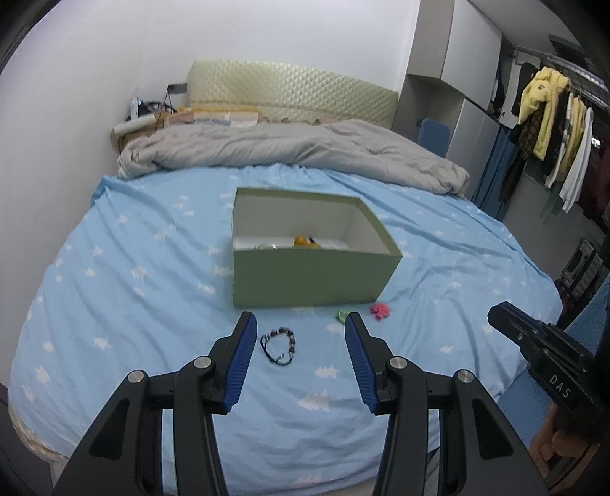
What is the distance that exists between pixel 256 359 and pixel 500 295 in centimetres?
62.4

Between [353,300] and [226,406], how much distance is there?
0.330 m

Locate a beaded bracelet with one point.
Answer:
(278, 345)

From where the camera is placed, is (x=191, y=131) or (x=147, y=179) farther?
(x=191, y=131)

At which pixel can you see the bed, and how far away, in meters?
(114, 289), 0.299 meters

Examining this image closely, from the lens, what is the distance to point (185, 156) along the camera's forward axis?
679mm

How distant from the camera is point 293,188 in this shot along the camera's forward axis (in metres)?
0.678

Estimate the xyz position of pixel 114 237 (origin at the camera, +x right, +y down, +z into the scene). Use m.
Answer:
(-0.399, -0.042, 0.393)

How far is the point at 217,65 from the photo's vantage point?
125.4cm

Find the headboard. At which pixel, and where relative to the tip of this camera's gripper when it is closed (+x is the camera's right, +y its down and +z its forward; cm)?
(293,92), offset (-4.5, -131.8, 138.8)

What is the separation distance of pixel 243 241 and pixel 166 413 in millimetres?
337

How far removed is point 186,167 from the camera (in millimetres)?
693

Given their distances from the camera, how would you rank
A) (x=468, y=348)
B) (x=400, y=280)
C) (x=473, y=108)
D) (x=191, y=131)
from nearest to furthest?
(x=468, y=348) → (x=400, y=280) → (x=191, y=131) → (x=473, y=108)

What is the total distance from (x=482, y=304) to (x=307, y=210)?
456mm

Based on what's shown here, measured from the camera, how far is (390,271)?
0.344 metres

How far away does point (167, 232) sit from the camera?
434mm

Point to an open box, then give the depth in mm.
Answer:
(312, 274), 319 mm

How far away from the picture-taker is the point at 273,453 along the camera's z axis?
18.7cm

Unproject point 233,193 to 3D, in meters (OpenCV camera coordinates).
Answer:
(-0.178, -0.168, 0.599)

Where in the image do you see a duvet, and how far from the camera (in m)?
[289,147], 0.793 m

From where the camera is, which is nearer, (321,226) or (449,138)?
(321,226)

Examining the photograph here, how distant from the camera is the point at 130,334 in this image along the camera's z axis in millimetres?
252
